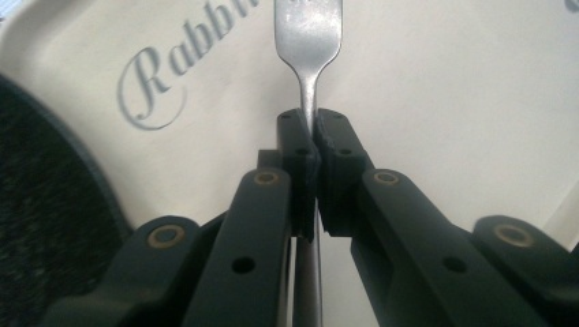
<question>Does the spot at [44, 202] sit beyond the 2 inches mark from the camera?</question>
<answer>Yes</answer>
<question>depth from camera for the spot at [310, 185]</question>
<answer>0.089 meters</answer>
